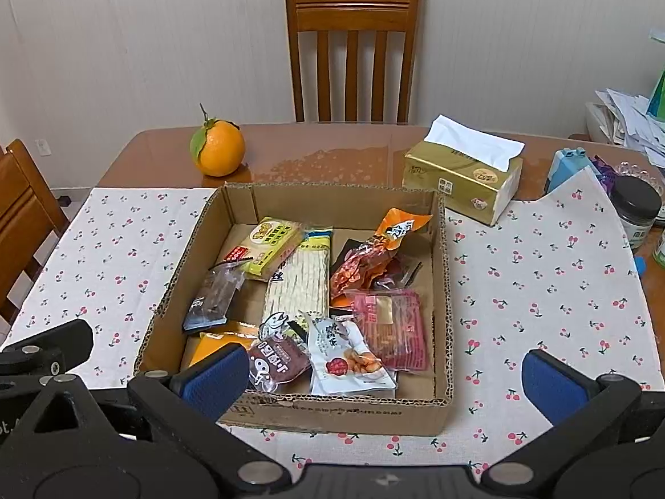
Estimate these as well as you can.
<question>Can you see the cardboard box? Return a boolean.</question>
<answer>true</answer>
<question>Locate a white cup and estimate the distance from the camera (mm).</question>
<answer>I can't answer that: there isn't a white cup in the photo.</answer>
